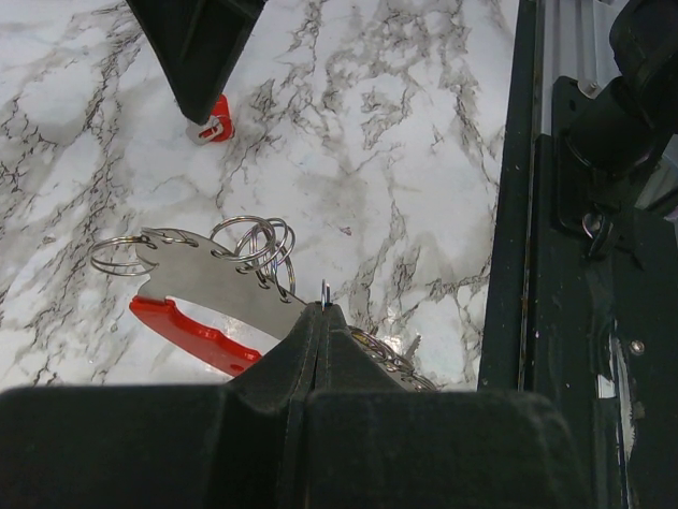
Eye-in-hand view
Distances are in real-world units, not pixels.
Can you measure the point at (452, 100) to the point at (228, 112)? 0.204 metres
From this vantage point, how far off is the point at (371, 216)? 0.305 metres
If I'm looking through this camera, how far away is the point at (471, 343)? 0.273 metres
Depth check: which is nearer the camera, the point at (184, 183) or the point at (452, 100)? The point at (184, 183)
Which has more distance from the camera: the point at (529, 57) or the point at (228, 112)? The point at (529, 57)
Is the separation between the point at (395, 149) and the camera under 0.2 metres? True or false? False
Taking depth into account, what's the distance between the point at (529, 57) and the point at (471, 343)? 0.349 metres
From the point at (184, 183), how far is the point at (371, 216)? 0.131 metres
